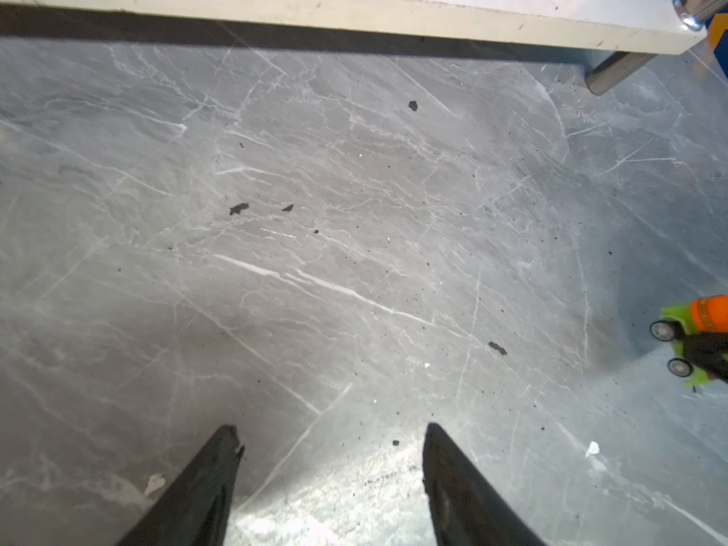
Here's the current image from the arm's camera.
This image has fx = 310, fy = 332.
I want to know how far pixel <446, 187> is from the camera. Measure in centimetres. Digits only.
21.3
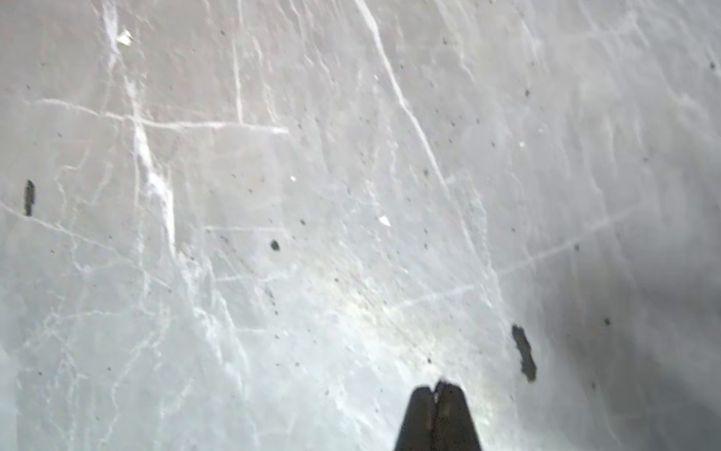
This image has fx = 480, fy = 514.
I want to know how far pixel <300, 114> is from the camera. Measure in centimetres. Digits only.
16.4
